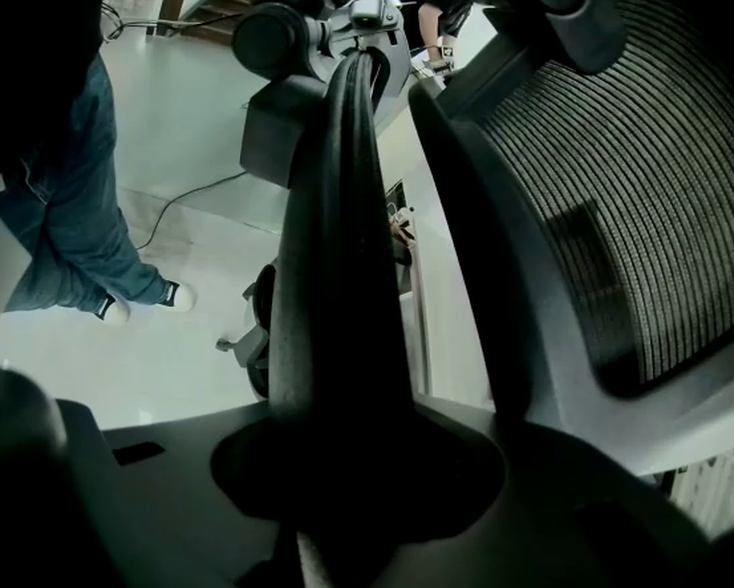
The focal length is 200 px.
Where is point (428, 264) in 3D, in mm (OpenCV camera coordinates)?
(219, -105, 703)

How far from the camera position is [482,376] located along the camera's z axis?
771mm

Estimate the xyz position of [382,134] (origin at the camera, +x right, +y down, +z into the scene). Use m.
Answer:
(0.108, -0.976, 1.042)

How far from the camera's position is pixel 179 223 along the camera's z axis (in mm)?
778

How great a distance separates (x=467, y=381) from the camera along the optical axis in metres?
0.679

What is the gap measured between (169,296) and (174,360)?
300 millimetres

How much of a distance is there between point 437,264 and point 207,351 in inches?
43.07

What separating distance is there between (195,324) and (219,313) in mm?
128

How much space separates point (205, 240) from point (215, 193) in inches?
10.27

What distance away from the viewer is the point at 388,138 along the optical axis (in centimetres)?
102.0

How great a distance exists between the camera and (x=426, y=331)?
623 millimetres

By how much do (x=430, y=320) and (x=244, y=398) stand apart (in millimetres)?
929

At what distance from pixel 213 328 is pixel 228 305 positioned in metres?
0.139

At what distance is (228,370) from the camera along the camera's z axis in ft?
2.657

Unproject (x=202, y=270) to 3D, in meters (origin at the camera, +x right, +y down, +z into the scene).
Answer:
(-0.830, -0.123, 0.830)

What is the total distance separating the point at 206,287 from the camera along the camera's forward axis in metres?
0.831

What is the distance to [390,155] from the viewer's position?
3.460 ft

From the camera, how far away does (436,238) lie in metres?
0.801
